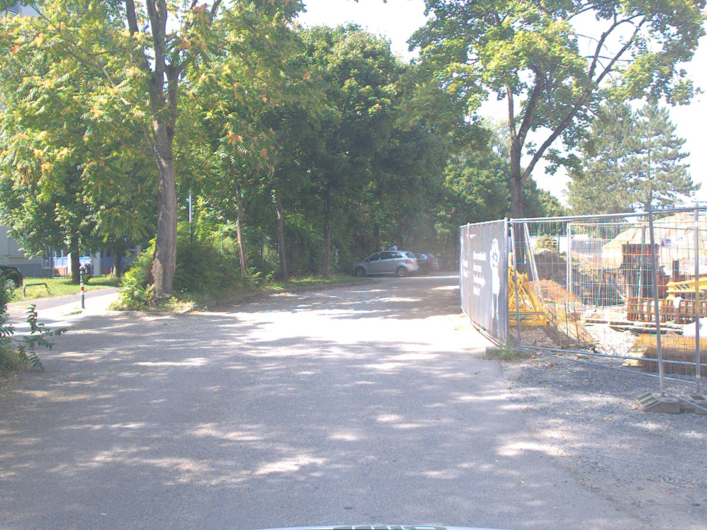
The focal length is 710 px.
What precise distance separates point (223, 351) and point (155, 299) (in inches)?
270

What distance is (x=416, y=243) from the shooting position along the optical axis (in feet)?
204

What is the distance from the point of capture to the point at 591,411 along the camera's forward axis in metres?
7.01

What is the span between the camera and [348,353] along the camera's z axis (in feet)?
36.0

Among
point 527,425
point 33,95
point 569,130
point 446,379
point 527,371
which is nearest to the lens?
point 527,425

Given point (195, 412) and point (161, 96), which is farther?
point (161, 96)

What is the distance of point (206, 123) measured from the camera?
68.8 ft

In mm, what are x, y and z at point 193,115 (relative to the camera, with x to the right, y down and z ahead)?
(-4357, -3876, 19440)

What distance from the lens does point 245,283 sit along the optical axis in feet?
75.9

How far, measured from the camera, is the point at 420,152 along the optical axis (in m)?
31.4

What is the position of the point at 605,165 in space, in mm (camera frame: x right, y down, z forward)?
(26707, -10010, 75587)

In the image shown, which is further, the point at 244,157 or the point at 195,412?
the point at 244,157

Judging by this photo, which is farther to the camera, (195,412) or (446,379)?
(446,379)

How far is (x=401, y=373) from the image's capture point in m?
9.18

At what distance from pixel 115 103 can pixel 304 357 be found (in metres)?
9.23

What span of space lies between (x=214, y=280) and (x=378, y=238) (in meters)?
29.1

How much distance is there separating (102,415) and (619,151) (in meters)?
75.0

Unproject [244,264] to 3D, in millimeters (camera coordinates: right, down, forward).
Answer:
(-3661, -8, 23933)

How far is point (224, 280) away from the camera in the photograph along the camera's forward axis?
22508mm

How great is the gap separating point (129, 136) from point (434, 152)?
17056 mm

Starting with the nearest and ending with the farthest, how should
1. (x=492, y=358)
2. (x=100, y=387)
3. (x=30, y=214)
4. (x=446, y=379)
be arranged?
(x=100, y=387)
(x=446, y=379)
(x=492, y=358)
(x=30, y=214)

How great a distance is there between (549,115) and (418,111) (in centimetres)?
474

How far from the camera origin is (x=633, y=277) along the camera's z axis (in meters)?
19.4
